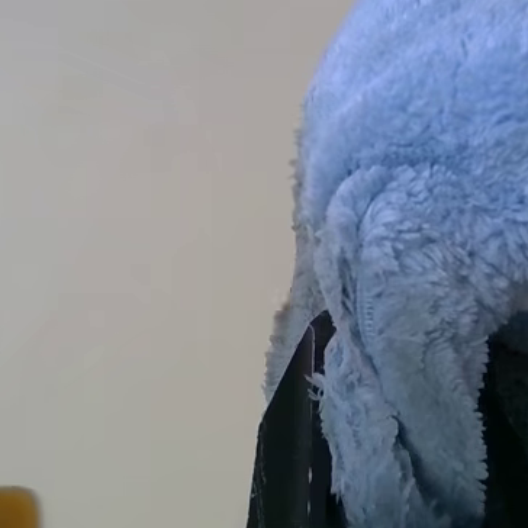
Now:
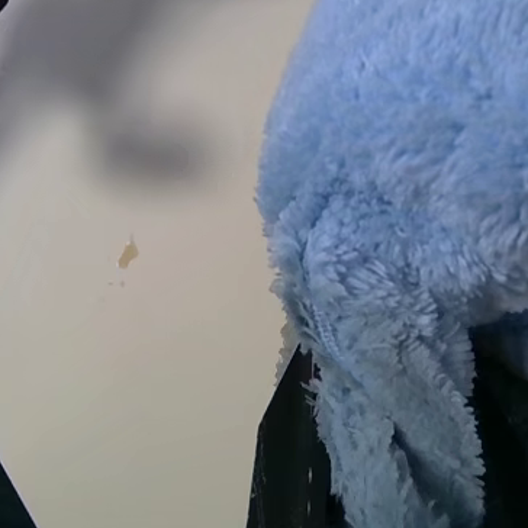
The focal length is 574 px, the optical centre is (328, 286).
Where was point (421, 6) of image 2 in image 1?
moved
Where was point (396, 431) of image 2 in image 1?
moved
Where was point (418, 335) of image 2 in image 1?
moved
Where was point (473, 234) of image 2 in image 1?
moved
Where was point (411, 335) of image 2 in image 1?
moved
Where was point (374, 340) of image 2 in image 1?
moved
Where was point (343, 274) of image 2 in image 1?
moved
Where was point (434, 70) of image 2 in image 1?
moved
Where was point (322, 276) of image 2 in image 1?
moved
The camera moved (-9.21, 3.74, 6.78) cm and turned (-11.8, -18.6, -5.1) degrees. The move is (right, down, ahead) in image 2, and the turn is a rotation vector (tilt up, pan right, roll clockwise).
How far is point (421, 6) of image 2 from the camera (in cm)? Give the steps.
Match in image 1: it moved, so can't triangulate
Depth by eye ≈ 6.7 cm
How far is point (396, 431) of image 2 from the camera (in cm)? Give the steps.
Match in image 1: it moved, so can't triangulate
Depth by eye ≈ 6.9 cm
